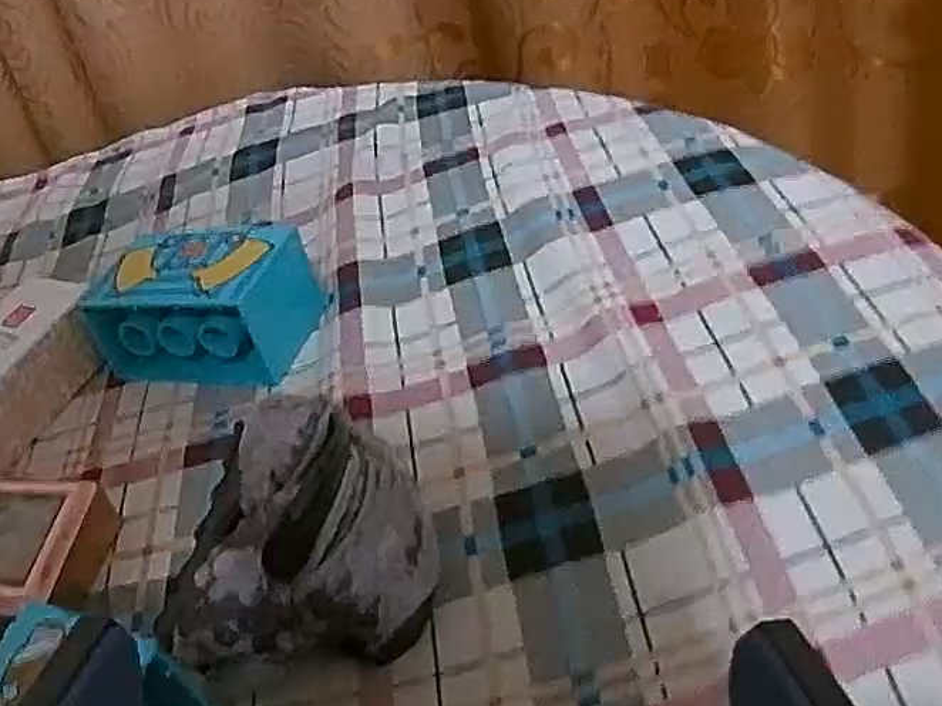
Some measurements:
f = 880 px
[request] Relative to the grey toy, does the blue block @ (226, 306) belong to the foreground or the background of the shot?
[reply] The background.
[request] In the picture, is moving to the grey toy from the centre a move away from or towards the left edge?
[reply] Towards.
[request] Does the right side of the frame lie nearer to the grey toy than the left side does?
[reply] No.
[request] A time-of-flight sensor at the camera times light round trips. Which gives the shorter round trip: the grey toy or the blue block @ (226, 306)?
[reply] The grey toy.
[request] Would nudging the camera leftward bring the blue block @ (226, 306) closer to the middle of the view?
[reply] Yes.
